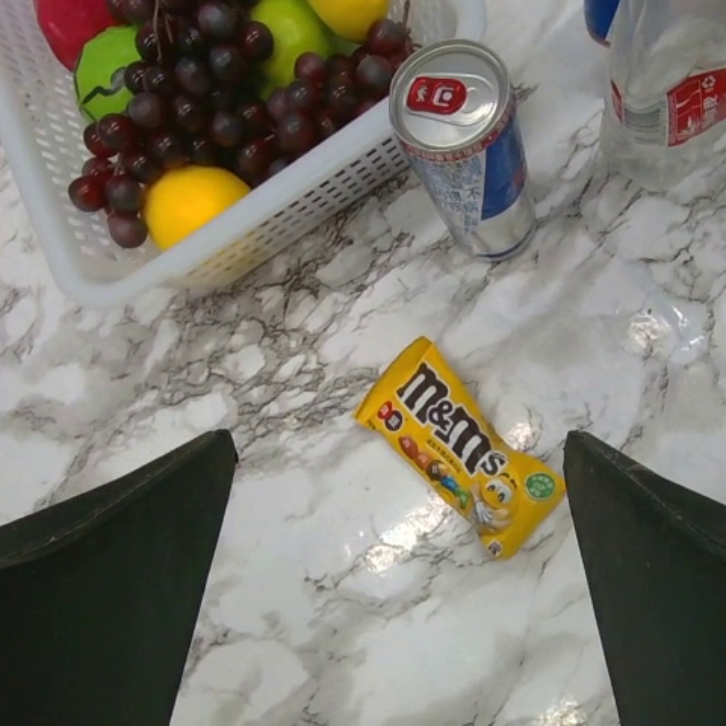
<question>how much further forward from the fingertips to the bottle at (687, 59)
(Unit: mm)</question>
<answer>approximately 153 mm</answer>
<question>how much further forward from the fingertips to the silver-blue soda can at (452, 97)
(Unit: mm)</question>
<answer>approximately 159 mm</answer>
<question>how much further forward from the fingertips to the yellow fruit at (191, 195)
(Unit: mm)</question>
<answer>approximately 218 mm</answer>
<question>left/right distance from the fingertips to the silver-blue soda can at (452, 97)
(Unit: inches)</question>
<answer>0.8 in to the right</answer>
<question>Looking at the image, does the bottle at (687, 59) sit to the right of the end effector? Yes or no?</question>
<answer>yes</answer>
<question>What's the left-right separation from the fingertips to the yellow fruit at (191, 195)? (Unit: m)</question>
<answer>0.128 m to the left</answer>
